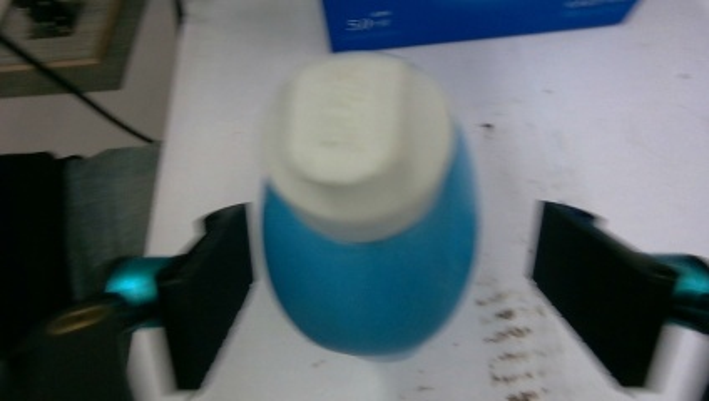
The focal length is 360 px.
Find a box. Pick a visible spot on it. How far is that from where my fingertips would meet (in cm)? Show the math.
Where the fingertips would meet: pixel (382, 221), depth ~ 11.2 cm
Box: pixel (370, 24), depth ~ 28.2 cm
Ahead = object depth - fingertip depth = 28.2 - 11.2 = 17.0 cm
Right of the fingertips ~ 0.4 cm
Down from the fingertips ~ -14.4 cm
Distance = sqrt(ahead**2 + right**2 + down**2) = sqrt(17.0**2 + 0.4**2 + (-14.4)**2) = 22.3 cm
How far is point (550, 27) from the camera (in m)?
0.293
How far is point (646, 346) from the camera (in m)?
0.062
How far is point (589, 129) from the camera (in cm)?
26.2
